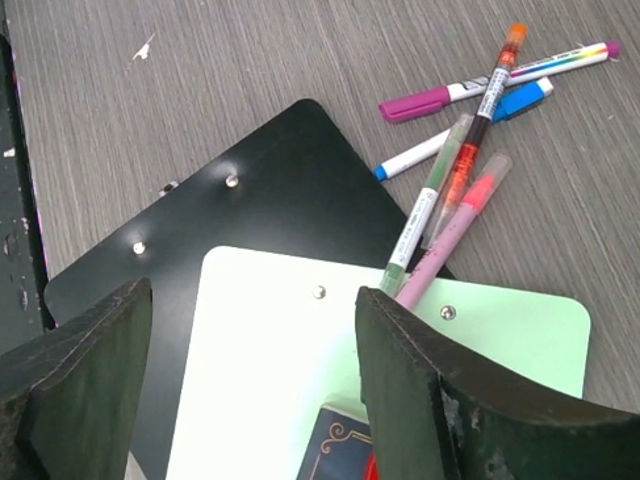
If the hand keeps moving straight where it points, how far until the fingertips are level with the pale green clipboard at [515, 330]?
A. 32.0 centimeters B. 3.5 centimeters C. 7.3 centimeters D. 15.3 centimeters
C.
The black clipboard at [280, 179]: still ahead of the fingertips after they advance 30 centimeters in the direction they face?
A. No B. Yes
A.
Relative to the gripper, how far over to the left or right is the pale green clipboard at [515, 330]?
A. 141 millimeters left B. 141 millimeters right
B.
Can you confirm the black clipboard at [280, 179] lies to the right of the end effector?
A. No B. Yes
B.
